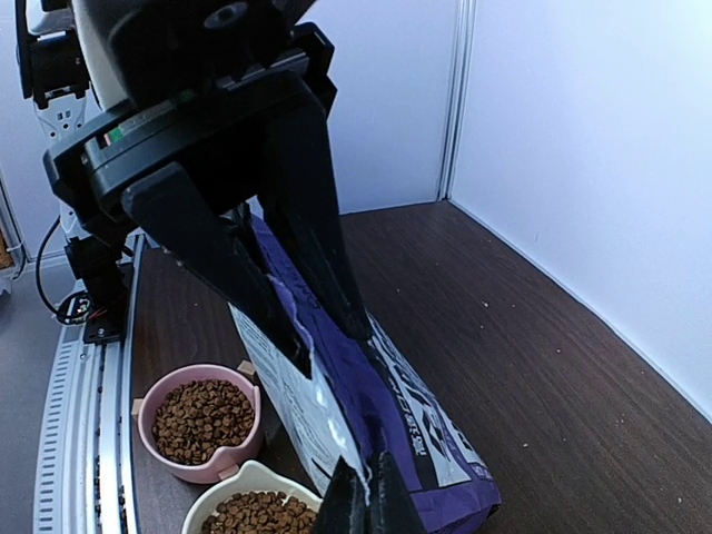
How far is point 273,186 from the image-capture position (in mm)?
113

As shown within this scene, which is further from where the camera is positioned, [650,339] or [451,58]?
[451,58]

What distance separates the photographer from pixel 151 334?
475 millimetres

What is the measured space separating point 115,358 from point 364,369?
45.7 centimetres

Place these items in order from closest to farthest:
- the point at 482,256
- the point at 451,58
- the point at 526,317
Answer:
the point at 526,317, the point at 482,256, the point at 451,58

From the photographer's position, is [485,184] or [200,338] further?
[485,184]

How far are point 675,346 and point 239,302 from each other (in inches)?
24.87

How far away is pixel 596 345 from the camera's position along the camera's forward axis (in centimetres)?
49.7

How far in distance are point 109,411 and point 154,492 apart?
0.13 meters

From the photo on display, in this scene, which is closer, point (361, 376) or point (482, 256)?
point (361, 376)

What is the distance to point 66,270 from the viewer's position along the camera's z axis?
57.3 centimetres

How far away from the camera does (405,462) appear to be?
0.12m

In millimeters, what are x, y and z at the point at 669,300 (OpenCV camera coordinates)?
(474, 57, 446)

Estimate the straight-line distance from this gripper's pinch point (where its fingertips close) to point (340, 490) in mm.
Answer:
22

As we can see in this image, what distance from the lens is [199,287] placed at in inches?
22.49

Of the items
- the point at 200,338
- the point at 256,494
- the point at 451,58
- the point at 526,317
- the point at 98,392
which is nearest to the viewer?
the point at 256,494

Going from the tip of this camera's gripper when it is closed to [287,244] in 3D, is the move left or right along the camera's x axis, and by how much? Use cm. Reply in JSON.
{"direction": "left", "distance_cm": 2.8}

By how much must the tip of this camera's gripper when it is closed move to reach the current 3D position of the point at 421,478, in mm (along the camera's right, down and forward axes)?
(20, 24, 31)

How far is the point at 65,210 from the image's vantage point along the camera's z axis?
1.260 ft

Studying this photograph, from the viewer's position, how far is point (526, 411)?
40.4 centimetres

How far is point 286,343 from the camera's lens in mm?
115

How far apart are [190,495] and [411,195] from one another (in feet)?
2.62

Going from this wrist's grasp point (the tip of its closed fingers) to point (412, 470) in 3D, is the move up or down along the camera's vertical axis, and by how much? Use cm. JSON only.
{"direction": "down", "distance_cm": 2.0}

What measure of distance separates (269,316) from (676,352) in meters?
0.63

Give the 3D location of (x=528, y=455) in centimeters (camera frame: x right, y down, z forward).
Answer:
(18.5, 21.2, 35.3)

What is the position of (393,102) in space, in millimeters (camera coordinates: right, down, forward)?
(69, -353, 775)

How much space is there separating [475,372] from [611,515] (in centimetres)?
25.1
